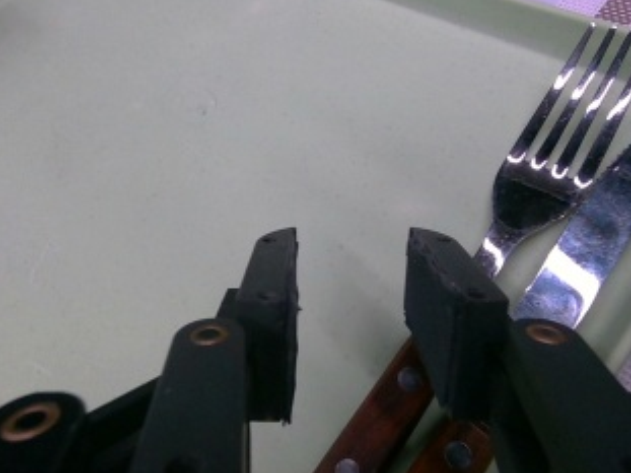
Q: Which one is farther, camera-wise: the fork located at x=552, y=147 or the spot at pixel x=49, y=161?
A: The spot at pixel x=49, y=161 is the farther one.
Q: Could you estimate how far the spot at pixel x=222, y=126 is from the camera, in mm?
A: It's about 179 millimeters away.
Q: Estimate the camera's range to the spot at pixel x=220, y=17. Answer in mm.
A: Roughly 209 millimeters.
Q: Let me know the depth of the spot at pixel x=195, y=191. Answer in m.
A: Roughly 0.169 meters from the viewpoint.
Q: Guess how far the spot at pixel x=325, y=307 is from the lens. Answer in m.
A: Looks like 0.136 meters.
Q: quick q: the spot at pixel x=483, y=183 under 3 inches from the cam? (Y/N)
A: N
